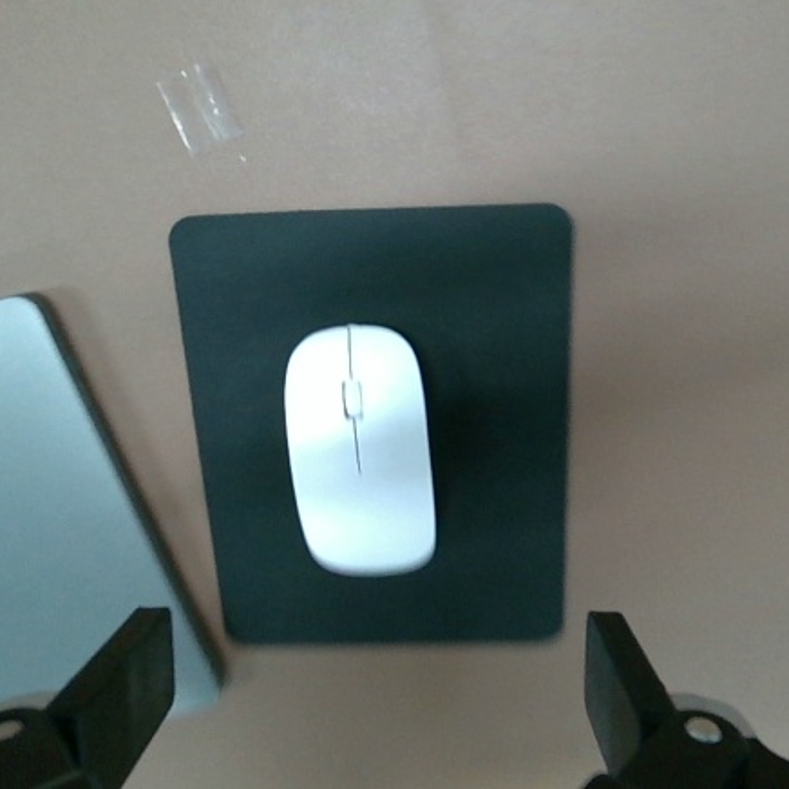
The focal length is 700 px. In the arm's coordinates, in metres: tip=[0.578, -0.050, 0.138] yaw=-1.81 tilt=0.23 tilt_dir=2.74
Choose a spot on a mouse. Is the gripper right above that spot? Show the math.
Mouse: at (361, 449)
Spot straight below the gripper: (411, 416)
Offset right in the picture: about -0.021 m
Offset up in the picture: about -0.013 m
Picture right, in the arm's axes = (cos(yaw), sin(yaw)) = (cos(-1.81), sin(-1.81)) = (-0.237, -0.972)
Picture up, in the arm's axes = (-sin(yaw), cos(yaw)) = (0.972, -0.237)
Move = offset right * picture right + offset up * picture up = -0.021 * (-0.237, -0.972) + (-0.013) * (0.972, -0.237) = (-0.008, 0.023) m
Target = tip + move = (0.578, -0.050) + (-0.008, 0.023) = (0.570, -0.027) m
Length of the move = sqrt((-0.008)^2 + 0.023^2) = 0.024 m
Lined up (within 0.02 m)? 0.024 >= 0.02, so no
